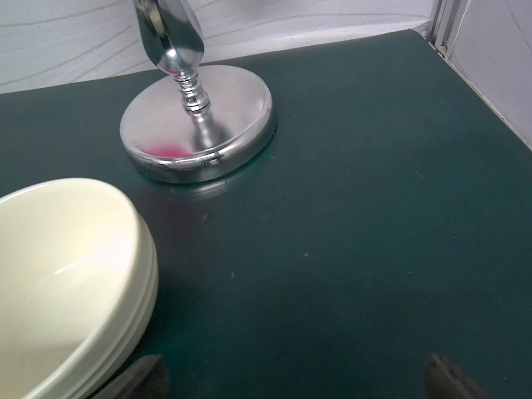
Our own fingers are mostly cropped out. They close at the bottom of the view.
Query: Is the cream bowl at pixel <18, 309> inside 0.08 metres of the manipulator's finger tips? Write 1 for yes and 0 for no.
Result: 0
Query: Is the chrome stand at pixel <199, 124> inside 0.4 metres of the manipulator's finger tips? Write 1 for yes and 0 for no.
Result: 1
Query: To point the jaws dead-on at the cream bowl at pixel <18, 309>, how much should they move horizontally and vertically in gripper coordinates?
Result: left by 0.154 metres; down by 0.025 metres
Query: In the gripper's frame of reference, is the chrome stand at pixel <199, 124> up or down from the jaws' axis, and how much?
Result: up by 0.048 metres
